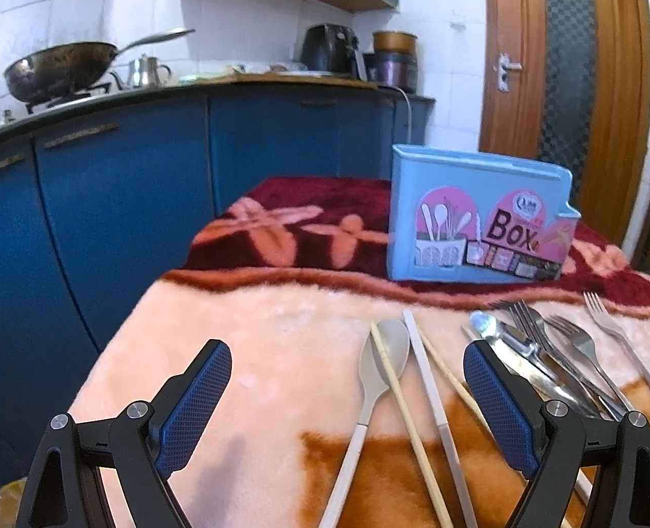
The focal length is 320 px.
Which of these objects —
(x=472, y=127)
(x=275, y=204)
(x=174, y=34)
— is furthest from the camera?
(x=472, y=127)

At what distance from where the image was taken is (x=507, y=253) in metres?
0.24

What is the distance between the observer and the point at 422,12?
120.2 cm

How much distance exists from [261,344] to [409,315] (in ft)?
0.33

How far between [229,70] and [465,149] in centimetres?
117.2

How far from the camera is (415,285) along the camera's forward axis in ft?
0.83

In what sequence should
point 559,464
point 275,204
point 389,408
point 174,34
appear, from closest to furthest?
point 559,464 < point 389,408 < point 275,204 < point 174,34

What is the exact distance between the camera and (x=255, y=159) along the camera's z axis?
0.74 m

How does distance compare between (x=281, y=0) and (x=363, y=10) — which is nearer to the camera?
(x=281, y=0)

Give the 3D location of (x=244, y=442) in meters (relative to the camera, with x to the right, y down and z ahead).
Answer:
(-0.041, 0.088, 0.135)

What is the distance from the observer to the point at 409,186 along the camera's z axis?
23.2 cm

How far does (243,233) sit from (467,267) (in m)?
0.23

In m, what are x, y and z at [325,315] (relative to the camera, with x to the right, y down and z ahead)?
(0.000, 0.036, 0.219)

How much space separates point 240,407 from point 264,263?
158mm

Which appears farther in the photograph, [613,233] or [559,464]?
[613,233]

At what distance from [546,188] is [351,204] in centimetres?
25.9

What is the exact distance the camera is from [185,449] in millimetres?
71

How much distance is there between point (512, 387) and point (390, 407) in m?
0.09

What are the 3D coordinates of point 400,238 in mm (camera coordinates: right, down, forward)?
(63, -21, 257)

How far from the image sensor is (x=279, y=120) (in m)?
0.75

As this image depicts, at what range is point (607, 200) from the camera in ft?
3.28

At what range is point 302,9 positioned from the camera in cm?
116.6

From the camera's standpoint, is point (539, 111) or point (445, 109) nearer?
point (539, 111)
